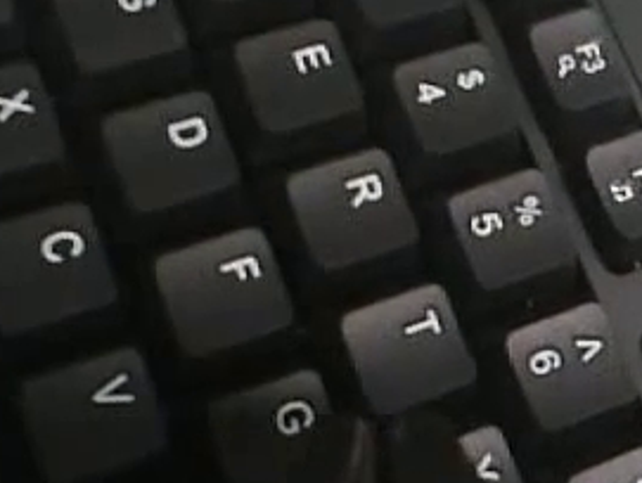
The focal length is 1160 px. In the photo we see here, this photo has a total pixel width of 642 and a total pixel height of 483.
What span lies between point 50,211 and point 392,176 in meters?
0.04

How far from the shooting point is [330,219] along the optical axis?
0.14 meters

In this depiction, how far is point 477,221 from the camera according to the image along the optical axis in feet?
0.48

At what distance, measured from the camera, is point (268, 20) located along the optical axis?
15.3cm

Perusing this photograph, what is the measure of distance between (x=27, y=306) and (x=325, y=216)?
0.04 meters

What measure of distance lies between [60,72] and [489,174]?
0.06 meters

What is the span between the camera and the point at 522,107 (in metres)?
0.16

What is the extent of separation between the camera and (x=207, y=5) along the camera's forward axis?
0.493 ft

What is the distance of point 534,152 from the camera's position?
0.507ft

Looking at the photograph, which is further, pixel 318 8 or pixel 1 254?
pixel 318 8

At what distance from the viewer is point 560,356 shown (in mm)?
144

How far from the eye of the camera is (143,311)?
0.457 ft

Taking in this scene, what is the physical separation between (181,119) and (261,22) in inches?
0.72

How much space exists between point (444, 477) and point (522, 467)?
45 mm

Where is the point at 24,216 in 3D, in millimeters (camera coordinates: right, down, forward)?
(-35, -3, 139)

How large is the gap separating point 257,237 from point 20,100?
0.109 feet

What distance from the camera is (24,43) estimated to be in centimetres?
14.7

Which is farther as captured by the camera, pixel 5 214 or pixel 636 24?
pixel 636 24

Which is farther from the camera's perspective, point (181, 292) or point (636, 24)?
point (636, 24)

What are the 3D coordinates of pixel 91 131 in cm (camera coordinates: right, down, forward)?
(-2.8, -1.4, 14.4)

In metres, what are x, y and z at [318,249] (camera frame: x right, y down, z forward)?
(0.000, 0.001, 0.143)
